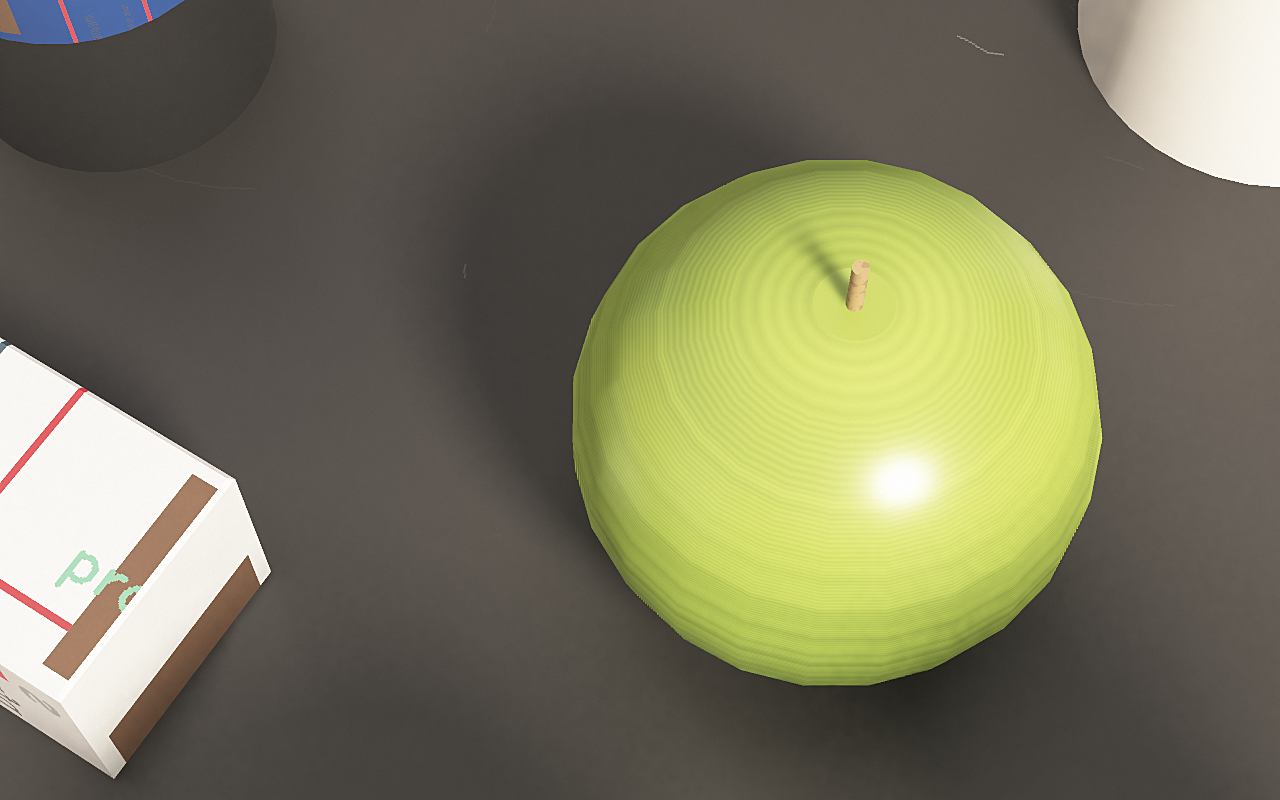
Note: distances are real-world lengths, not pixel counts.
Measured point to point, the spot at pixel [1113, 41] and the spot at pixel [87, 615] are 208 millimeters apart.
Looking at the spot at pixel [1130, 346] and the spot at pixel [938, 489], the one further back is the spot at pixel [1130, 346].
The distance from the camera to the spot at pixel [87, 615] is 329 millimeters.
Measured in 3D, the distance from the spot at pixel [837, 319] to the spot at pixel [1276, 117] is 121 millimeters.
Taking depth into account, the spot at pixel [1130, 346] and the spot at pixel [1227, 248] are 28 millimeters apart.
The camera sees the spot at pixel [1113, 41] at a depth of 404 millimeters.
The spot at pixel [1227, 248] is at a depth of 402 millimeters.
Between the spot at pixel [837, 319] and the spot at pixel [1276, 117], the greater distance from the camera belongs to the spot at pixel [1276, 117].
